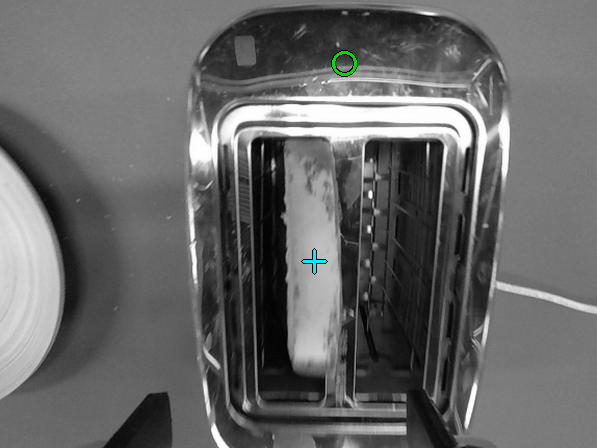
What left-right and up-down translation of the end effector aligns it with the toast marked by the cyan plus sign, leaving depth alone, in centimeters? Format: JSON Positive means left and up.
{"left_cm": -1.0, "up_cm": 5.6}
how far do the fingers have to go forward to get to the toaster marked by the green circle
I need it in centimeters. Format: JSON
{"result_cm": 2.7}
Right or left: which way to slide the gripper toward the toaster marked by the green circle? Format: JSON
{"result": "right"}
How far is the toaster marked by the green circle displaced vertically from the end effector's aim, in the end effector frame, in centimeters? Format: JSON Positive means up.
{"up_cm": 14.0}
